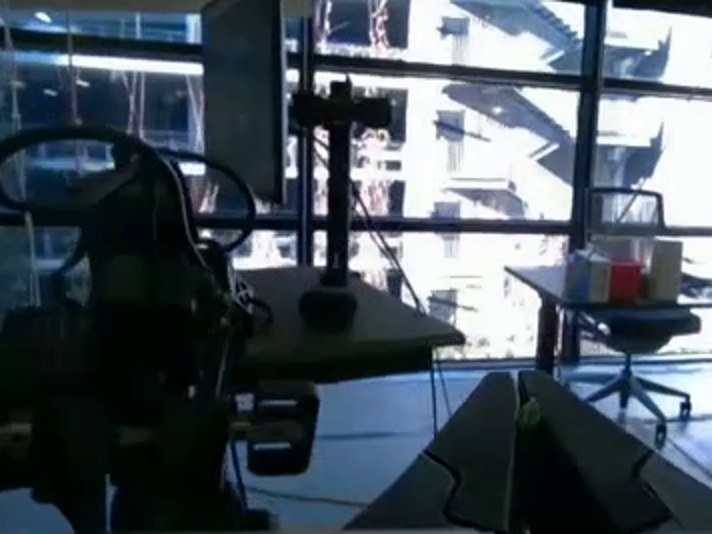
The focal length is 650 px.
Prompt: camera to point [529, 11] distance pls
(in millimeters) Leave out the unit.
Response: 3437

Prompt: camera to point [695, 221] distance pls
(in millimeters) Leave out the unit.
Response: 3669

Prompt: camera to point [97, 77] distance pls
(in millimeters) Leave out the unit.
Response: 3446

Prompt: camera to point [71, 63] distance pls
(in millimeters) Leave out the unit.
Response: 3420

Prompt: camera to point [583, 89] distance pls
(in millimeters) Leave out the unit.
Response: 3517

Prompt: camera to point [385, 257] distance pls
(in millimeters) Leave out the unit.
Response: 3614

